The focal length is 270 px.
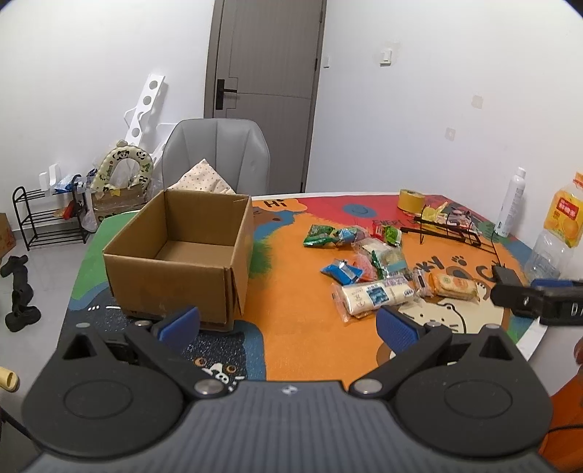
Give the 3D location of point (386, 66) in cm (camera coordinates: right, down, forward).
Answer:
(52.8, -96.2, 118.6)

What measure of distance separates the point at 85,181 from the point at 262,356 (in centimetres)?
177.1

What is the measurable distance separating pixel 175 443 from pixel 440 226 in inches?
29.14

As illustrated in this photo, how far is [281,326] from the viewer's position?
32.8cm

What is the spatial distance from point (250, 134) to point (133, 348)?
1.160 metres

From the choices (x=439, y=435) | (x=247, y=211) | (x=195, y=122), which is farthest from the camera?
(x=195, y=122)

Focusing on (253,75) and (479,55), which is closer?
(479,55)

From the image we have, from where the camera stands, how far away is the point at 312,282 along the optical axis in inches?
16.24

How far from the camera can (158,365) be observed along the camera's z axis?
0.065 metres

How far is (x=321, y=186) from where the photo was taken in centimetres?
207.1

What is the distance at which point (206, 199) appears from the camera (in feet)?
1.402

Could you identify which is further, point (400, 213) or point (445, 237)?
point (400, 213)

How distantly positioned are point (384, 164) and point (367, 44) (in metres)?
0.780

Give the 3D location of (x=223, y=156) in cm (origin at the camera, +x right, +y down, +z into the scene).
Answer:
(-29.0, -38.3, 113.3)

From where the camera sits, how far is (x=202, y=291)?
26.8 cm

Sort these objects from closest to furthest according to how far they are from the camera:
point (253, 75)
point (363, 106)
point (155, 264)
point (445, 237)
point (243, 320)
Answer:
point (155, 264) → point (243, 320) → point (445, 237) → point (363, 106) → point (253, 75)

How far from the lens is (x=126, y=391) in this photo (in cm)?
5.0

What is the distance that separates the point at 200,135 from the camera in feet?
3.532

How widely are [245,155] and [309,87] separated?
3.945 feet

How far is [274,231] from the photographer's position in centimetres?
54.8

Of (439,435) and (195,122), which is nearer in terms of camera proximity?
(439,435)

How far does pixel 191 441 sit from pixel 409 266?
502mm

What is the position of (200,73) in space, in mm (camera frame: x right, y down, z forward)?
(-627, -1197, 1569)
